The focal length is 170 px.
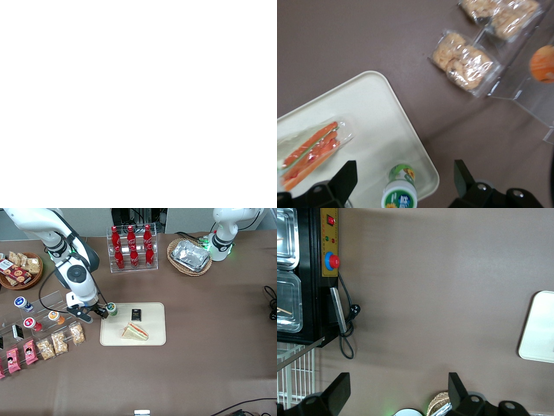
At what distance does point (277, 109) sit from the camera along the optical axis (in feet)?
1.030

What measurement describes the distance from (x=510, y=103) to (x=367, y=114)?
282 mm

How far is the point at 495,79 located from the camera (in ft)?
1.062

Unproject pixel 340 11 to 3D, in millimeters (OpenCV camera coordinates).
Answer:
(-144, -172, 306)

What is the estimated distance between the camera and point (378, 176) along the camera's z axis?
32.8cm

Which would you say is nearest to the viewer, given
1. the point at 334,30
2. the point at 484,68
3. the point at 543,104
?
the point at 484,68

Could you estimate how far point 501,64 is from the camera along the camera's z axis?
31.9cm

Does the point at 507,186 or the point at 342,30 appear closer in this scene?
the point at 342,30

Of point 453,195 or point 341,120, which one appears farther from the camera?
point 453,195

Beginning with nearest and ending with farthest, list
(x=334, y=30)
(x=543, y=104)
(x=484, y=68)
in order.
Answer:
1. (x=484, y=68)
2. (x=334, y=30)
3. (x=543, y=104)

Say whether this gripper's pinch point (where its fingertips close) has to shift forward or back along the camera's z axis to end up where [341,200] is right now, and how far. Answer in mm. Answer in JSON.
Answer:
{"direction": "back", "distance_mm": 45}

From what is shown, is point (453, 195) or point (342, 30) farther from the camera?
point (453, 195)

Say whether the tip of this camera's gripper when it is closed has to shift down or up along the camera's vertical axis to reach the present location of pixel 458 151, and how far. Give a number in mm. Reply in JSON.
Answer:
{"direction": "down", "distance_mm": 41}

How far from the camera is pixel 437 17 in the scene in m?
0.312

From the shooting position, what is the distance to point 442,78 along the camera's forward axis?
321mm

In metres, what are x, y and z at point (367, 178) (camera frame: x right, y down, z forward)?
(-0.098, 0.147, 0.328)

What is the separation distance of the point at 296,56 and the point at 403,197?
31.2 cm

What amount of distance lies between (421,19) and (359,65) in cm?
14.5

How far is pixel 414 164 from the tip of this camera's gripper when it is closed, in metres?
0.186

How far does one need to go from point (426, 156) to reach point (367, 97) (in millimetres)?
161

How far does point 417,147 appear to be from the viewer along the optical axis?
0.327 m

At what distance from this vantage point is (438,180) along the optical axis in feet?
1.073

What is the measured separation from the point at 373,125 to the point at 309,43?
194 millimetres

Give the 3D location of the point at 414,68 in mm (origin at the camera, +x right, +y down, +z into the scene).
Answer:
(-6, -68, 318)

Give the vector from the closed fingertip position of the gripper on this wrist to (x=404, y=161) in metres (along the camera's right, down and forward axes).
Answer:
(-0.015, 0.060, 0.173)

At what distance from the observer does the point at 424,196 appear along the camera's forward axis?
1.079 feet

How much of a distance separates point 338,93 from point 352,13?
0.498 ft
